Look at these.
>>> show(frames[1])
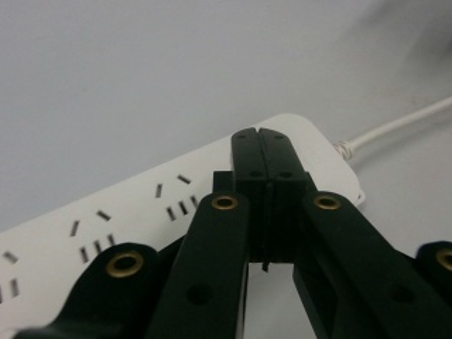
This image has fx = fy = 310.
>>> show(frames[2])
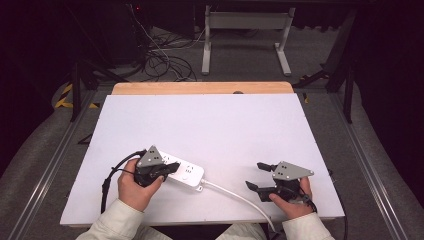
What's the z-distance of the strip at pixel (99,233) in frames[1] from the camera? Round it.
14 centimetres
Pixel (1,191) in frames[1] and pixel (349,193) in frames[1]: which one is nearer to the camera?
pixel (349,193) in frames[1]
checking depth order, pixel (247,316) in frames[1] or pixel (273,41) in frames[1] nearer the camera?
pixel (247,316) in frames[1]
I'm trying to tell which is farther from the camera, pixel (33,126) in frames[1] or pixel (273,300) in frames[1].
pixel (33,126) in frames[1]
